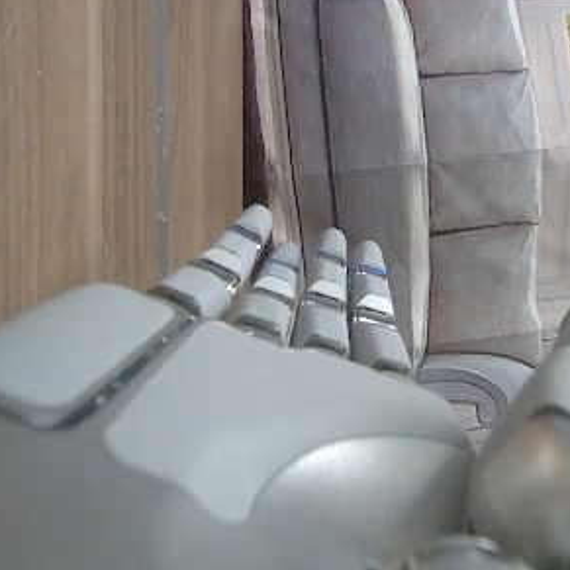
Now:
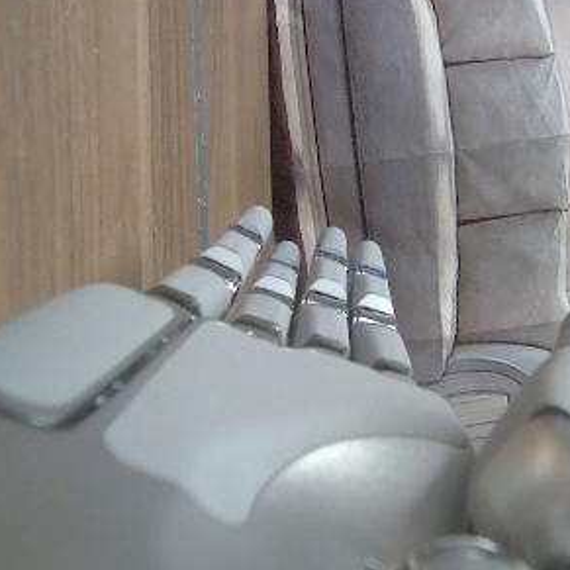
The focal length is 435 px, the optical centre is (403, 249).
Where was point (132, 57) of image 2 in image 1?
[82, 77]
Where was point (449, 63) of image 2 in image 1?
[424, 75]
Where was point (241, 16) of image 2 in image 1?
[212, 23]
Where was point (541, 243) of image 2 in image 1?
[512, 255]
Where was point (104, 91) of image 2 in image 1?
[49, 113]
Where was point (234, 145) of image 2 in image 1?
[200, 155]
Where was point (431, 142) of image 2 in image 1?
[406, 152]
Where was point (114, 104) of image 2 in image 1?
[60, 126]
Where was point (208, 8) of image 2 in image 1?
[173, 19]
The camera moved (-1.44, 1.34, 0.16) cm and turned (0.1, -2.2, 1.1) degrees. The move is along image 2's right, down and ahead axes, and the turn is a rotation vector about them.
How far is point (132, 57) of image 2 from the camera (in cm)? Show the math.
In image 1: (82, 77)
Lens distortion: small, but non-square pixels can throw off triangulation
Depth by eye ≈ 20.7 cm
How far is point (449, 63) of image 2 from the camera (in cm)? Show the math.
In image 1: (424, 75)
Lens distortion: small, but non-square pixels can throw off triangulation
Depth by eye ≈ 55.1 cm
